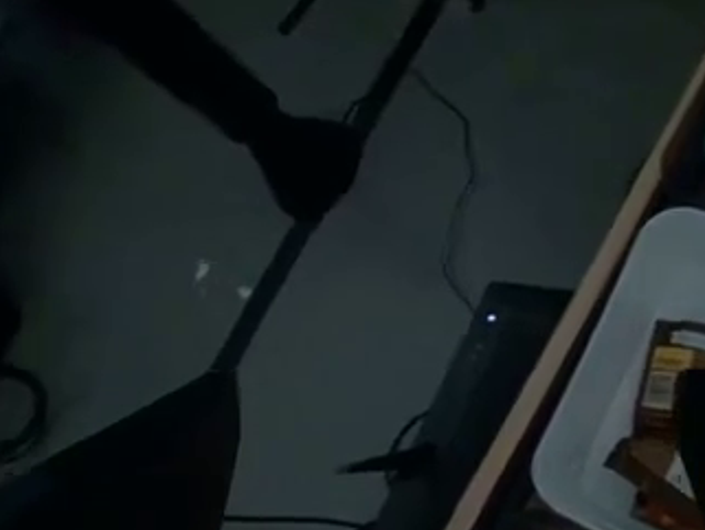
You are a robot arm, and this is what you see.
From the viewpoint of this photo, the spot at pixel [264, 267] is 74.5 in away.
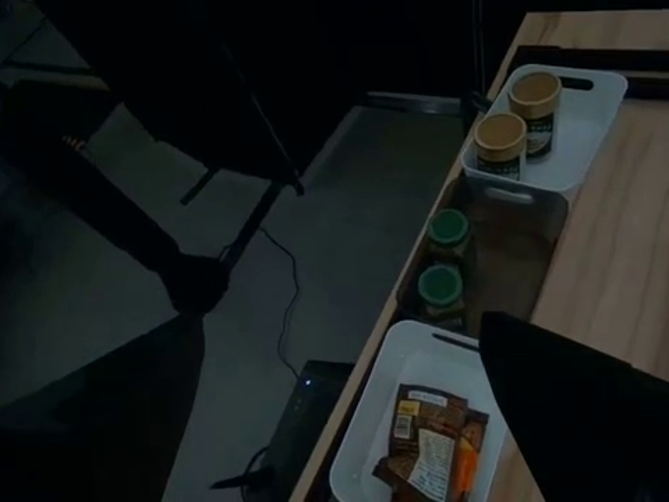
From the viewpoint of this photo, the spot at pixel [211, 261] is 73.8 in away.
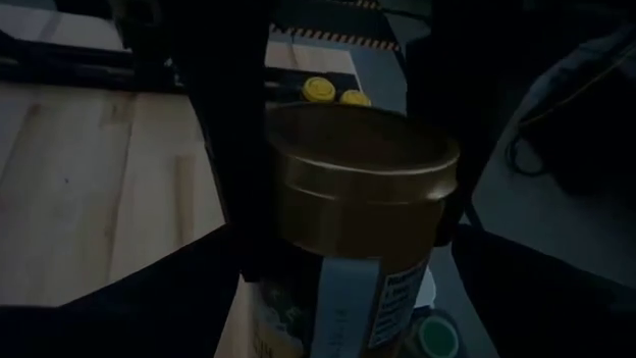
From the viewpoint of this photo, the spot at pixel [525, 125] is 89.5 in away.
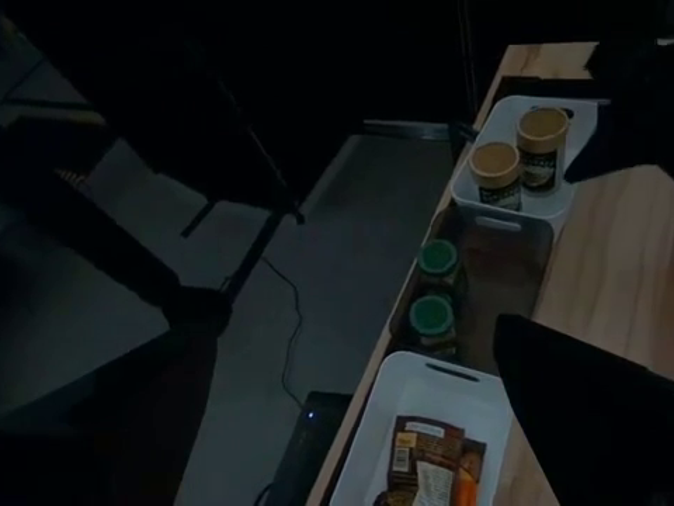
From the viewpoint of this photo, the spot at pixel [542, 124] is 21.8 in away.
